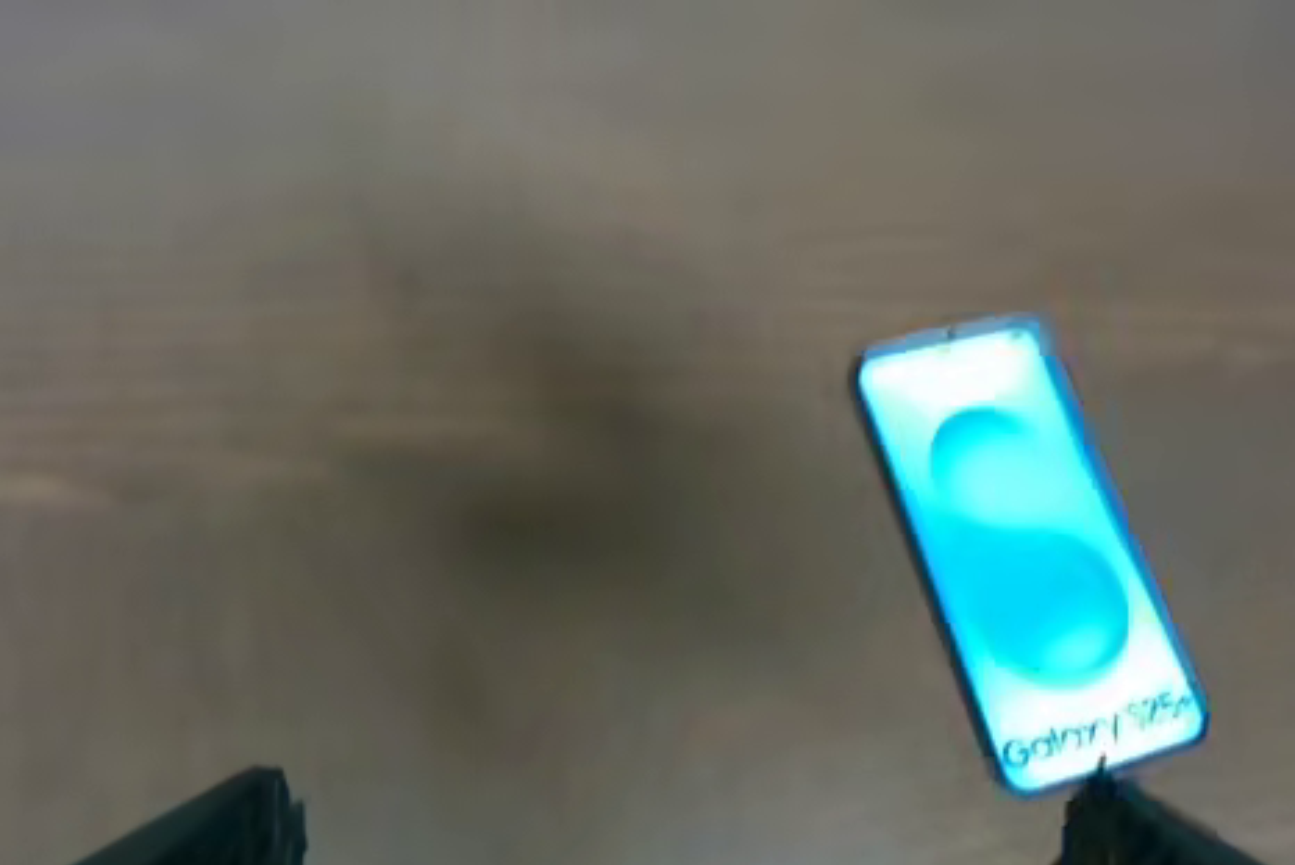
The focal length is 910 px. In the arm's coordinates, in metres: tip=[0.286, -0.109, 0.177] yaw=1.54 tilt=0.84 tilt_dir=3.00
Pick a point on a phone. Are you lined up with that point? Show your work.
Phone: at (1032, 557)
Where the gripper would land if lowered straight down: (609, 846)
Error right in the picture: about 0.140 m
Error up in the picture: about 0.093 m
Picture right, in the arm's axes = (cos(yaw), sin(yaw)) = (cos(1.54), sin(1.54)) = (0.031, 1.000)
Picture up, in the arm's axes = (-sin(yaw), cos(yaw)) = (-1.000, 0.031)
Move = error right * picture right + error up * picture up = 0.140 * (0.031, 1.000) + 0.093 * (-1.000, 0.031) = (-0.089, 0.143) m
New position = tip + move = (0.286, -0.109) + (-0.089, 0.143) = (0.197, 0.034) m
Length of the move = sqrt((-0.089)^2 + 0.143^2) = 0.168 m
Lined up (within 0.02 m)? 0.168 >= 0.02, so no
